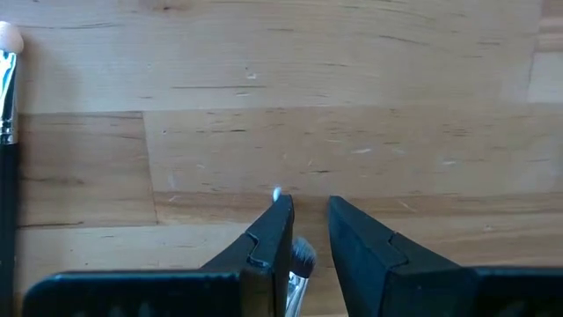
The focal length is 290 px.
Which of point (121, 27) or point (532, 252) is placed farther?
point (532, 252)

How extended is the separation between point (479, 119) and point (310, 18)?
6.4 centimetres

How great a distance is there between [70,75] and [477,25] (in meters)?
0.125

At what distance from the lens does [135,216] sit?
0.098 metres

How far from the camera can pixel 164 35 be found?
0.279 feet

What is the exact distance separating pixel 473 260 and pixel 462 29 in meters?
0.083

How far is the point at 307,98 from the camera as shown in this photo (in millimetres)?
91

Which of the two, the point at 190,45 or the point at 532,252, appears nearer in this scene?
the point at 190,45

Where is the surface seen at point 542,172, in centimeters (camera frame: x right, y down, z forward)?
(9.0, 0.5, 9.9)

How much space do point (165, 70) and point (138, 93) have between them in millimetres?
12

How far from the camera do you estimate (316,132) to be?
93mm

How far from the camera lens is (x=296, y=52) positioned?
0.286ft

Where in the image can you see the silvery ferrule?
(290, 289)

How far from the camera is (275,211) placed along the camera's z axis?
0.294 ft

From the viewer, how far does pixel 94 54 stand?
0.282 ft

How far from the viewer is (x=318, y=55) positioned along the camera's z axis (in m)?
0.087

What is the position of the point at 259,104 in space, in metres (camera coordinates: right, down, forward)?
(-0.009, -0.017, 0.091)

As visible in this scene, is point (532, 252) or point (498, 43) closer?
point (498, 43)
